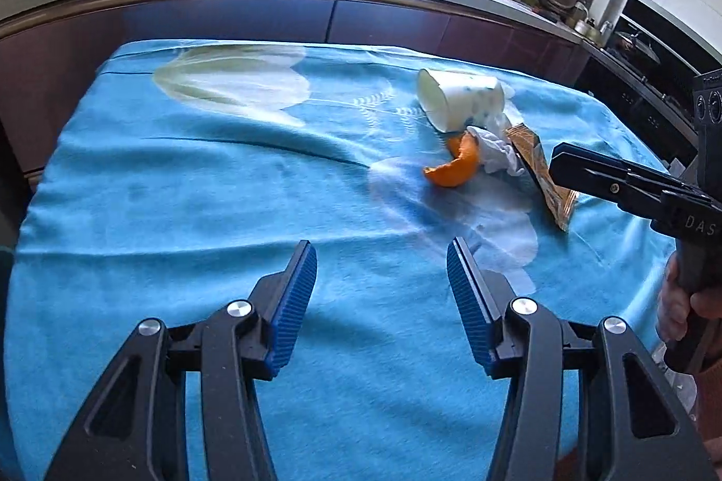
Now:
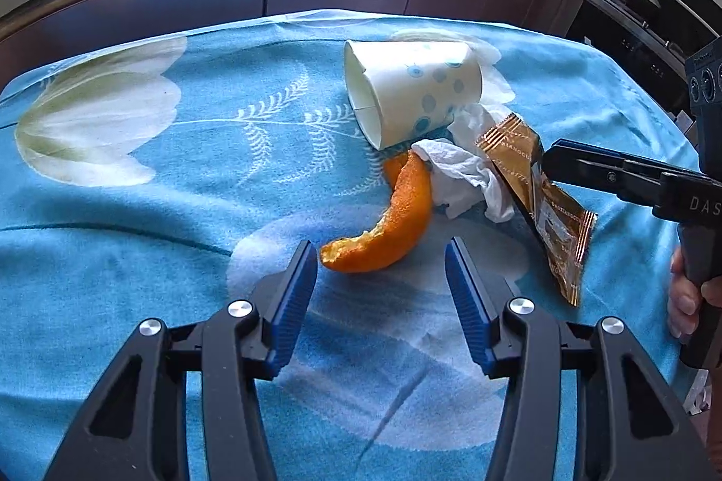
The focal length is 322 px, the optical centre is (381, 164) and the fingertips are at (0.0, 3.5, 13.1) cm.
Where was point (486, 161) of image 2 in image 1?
[508, 142]
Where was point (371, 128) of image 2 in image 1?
[438, 121]
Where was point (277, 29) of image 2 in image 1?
[368, 54]
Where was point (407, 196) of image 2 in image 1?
[468, 149]
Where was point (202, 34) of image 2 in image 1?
[315, 47]
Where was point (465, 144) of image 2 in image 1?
[495, 133]
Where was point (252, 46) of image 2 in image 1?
[355, 62]
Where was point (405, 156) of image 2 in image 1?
[461, 135]
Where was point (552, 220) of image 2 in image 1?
[547, 184]
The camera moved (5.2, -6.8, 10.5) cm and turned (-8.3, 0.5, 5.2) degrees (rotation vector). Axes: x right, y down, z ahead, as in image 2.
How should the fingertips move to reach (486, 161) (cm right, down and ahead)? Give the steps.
Same point in image 1: (508, 142)
Lens distortion: small
Without the rotation = (508, 142) rotated by (8.3, -0.5, -5.2) degrees = (503, 83)
Parallax in y = 83 - 161 = -78 px
Pixels from centre = 83 - 164 = -81 px
Depth = (focal length * move down - pixels from centre * move ahead) / parallax = (322 * (-6.8) - (-81) * 10.5) / (-78) = (-2189.6 - (-850.5)) / (-78) = -1339.1 / (-78) = 17.2 cm
Right of the camera ~ 5.9 cm
Down from the camera ~ -0.2 cm
Offset = (right, down, depth) - fingertips = (5.9, -0.2, 17.2) - (0.0, 3.5, 13.1) = (5.9, -3.7, 4.1) cm
Between the fingers? no
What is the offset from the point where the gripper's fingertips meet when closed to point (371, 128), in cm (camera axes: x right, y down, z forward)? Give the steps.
Same point in image 1: (438, 121)
Lens distortion: small
Without the rotation = (438, 121) rotated by (8.3, -0.5, -5.2) degrees = (430, 67)
Parallax in y = 67 - 128 = -61 px
Pixels from centre = 67 - 164 = -97 px
Depth = (focal length * move down - pixels from centre * move ahead) / parallax = (322 * (-6.8) - (-97) * 10.5) / (-61) = (-2189.6 - (-1018.5)) / (-61) = -1171.1 / (-61) = 19.2 cm
Right of the camera = (x - centre x) * depth / focal length = (371 - 381) * 19.2 / 322 = -0.6 cm
Down from the camera = (y - centre y) * depth / focal length = (128 - 164) * 19.2 / 322 = -2.1 cm
Offset = (right, down, depth) - fingertips = (-0.6, -2.1, 19.2) - (0.0, 3.5, 13.1) = (-0.6, -5.6, 6.1) cm
Between the fingers? no
